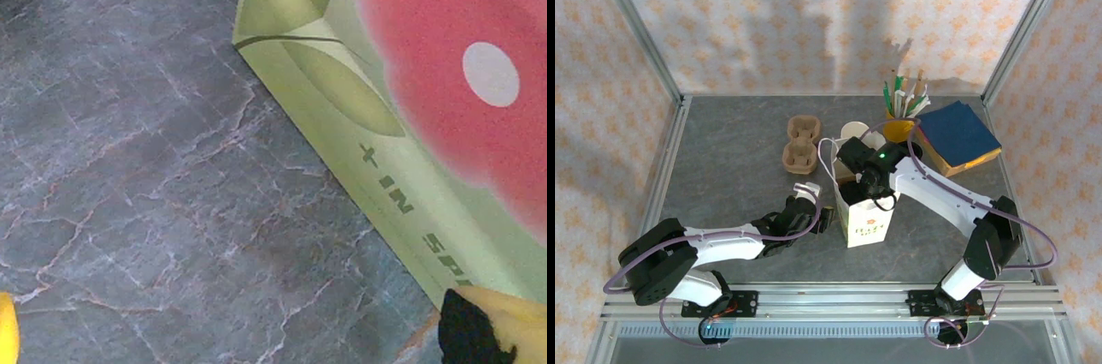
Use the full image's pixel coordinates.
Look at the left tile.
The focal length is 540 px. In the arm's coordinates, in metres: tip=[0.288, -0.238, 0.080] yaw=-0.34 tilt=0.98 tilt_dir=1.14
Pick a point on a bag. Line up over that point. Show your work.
Bag: pixel (444, 21)
Spot straight below the gripper: (197, 361)
Gap right in the picture: about 0.040 m
Gap up in the picture: about 0.049 m
Picture right, in the arm's axes = (cos(yaw), sin(yaw)) = (cos(-0.34), sin(-0.34)) = (0.943, -0.333)
Picture up, in the arm's axes = (-sin(yaw), cos(yaw)) = (0.333, 0.943)
Move = gap right * picture right + gap up * picture up = 0.040 * (0.943, -0.333) + 0.049 * (0.333, 0.943) = (0.054, 0.033) m
Target = tip + move = (0.288, -0.238) + (0.054, 0.033) = (0.342, -0.205) m
Distance to move = sqrt(0.054^2 + 0.033^2) = 0.063 m
Lined up before moving (within 0.02 m)? 0.063 >= 0.02, so no
